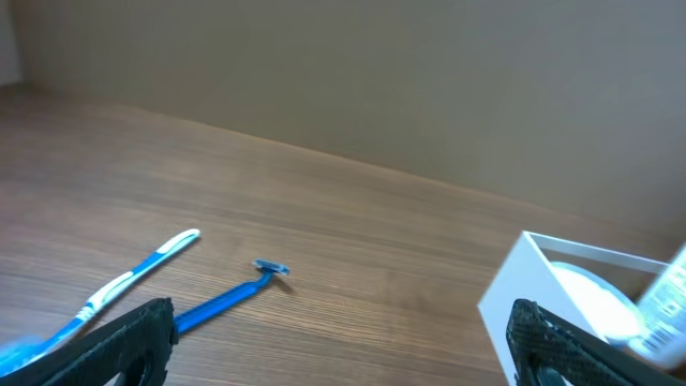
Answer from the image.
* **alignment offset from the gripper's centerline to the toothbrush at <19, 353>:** Left by 20.3 cm and down by 11.4 cm.
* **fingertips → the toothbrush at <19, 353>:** 24.6 cm.
